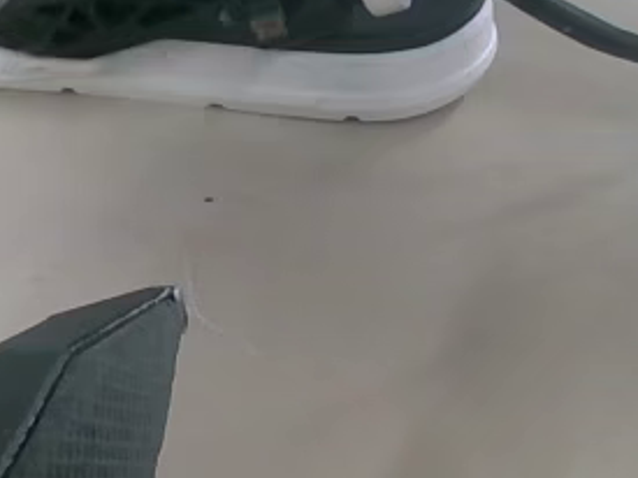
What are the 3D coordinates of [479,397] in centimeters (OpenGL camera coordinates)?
(3.3, -3.3, -18.7)

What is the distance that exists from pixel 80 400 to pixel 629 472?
0.421 feet

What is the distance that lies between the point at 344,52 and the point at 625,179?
85 millimetres

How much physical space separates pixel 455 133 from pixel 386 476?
12.0 centimetres

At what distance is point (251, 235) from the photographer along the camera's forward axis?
0.753ft

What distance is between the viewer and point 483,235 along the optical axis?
227mm

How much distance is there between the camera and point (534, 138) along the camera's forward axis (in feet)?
0.854

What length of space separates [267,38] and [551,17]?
78mm

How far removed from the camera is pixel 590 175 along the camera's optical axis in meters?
0.245

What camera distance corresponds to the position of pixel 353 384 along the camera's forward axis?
0.628 ft

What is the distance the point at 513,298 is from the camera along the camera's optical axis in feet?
0.686

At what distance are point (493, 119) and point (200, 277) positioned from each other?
0.340ft

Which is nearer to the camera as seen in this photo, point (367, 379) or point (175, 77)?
point (367, 379)

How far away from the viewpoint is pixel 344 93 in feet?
0.853

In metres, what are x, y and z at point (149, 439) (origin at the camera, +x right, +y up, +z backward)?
(-0.016, -0.020, -0.092)

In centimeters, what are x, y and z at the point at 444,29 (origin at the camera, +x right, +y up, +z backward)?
(3.6, 6.0, -26.3)

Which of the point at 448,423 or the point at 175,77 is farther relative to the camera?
the point at 175,77

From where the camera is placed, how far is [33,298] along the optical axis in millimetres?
215

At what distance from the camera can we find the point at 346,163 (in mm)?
253

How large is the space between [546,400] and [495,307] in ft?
0.094
